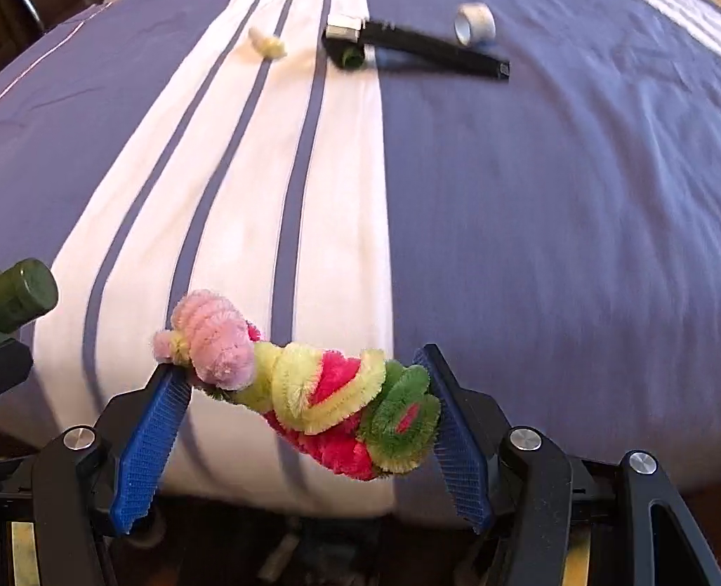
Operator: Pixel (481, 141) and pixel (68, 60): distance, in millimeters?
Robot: 628 mm
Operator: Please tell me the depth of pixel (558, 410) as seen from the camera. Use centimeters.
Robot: 17.2 cm
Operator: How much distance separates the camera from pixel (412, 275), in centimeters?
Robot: 19.1 cm
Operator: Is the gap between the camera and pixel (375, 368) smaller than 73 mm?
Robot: no
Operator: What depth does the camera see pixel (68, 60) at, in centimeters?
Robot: 48.1 cm
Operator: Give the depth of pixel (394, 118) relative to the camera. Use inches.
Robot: 10.2 in
